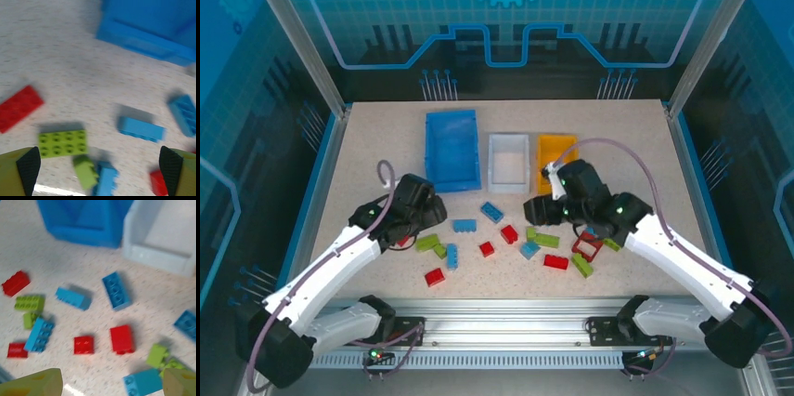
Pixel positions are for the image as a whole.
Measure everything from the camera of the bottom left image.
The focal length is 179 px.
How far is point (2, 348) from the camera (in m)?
0.39
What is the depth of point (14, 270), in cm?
44.4
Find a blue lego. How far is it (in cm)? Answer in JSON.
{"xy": [143, 383], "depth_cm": 24.9}
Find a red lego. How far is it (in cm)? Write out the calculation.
Pixel: (122, 339)
Opposite edges: (119, 325), (124, 353)
Size in the image = √((124 - 119)² + (353 - 325)²) = 28 px
Actual size ≈ 4.7 cm
Distance = focal length · actual size / size in the image = 179 · 4.7 / 28 = 30.0 cm
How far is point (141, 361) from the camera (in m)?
0.29
